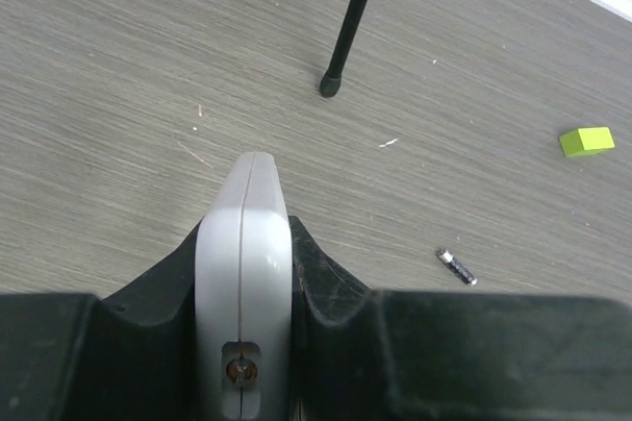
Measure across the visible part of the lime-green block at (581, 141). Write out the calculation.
Actual size ≈ 5.6 cm
Edges: (561, 144), (613, 138)
Size in the image = sqrt((613 - 561)^2 + (144 - 138)^2) = 52 px
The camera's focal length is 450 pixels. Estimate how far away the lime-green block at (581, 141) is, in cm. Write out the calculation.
Distance = focal length * actual size / size in the image = 450 * 5.6 / 52 = 48.5 cm
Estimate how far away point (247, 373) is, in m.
0.081
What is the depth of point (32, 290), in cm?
31.3
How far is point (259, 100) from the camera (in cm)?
41.1
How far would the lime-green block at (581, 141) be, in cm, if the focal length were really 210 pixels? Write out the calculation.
Distance = focal length * actual size / size in the image = 210 * 5.6 / 52 = 22.6 cm
